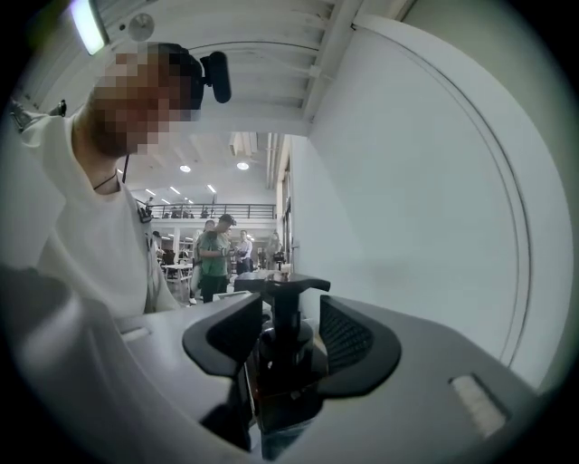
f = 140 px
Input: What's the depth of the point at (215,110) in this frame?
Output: around 108.0cm
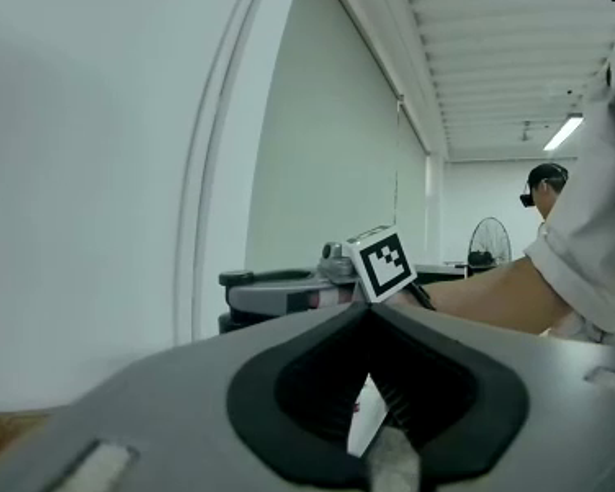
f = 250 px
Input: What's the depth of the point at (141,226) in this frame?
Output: around 36.0cm
